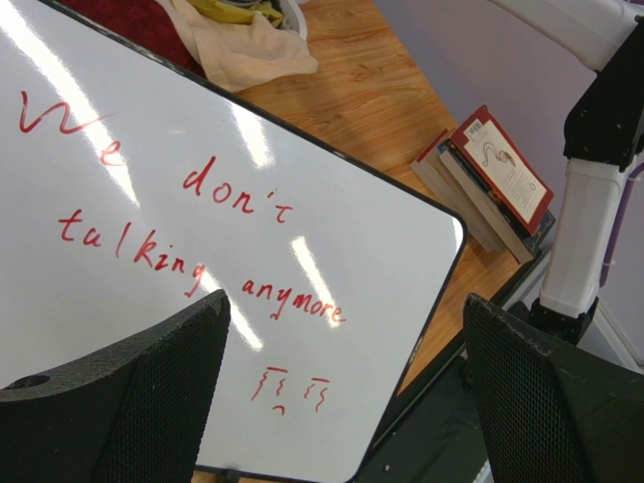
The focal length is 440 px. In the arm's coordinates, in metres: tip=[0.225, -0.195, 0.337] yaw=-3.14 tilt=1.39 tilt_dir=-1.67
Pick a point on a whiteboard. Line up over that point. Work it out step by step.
Whiteboard: at (330, 267)
Going straight down, the gripper lands at: (174, 410)
Offset right in the image ~ 0.086 m
Offset up in the image ~ 0.110 m
Image right, in the arm's axes = (cos(yaw), sin(yaw)) = (cos(-3.14), sin(-3.14)) = (-1.000, -0.002)
Image up, in the arm's axes = (-sin(yaw), cos(yaw)) = (0.002, -1.000)
Move = offset right * image right + offset up * image up = 0.086 * (-1.000, -0.002) + 0.110 * (0.002, -1.000) = (-0.086, -0.110) m
Target = tip + move = (0.225, -0.195) + (-0.086, -0.110) = (0.139, -0.305) m
Distance to move = sqrt((-0.086)**2 + (-0.110)**2) = 0.140 m
Lined up already (within 0.02 m)? 0.140 >= 0.02, so no
